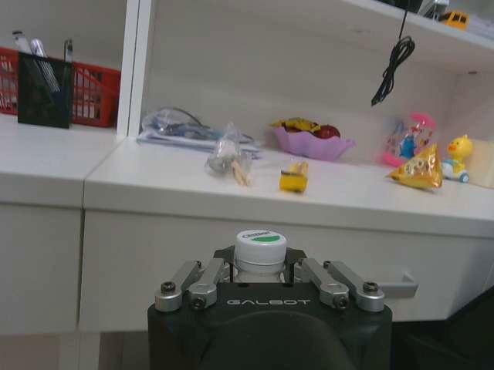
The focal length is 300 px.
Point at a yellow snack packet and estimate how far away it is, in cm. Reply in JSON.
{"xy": [421, 173], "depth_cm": 54.9}
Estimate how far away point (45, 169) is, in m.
0.25
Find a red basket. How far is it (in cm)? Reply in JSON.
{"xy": [96, 84], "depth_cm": 56.3}
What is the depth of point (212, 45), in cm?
76.8
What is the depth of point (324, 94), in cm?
87.8
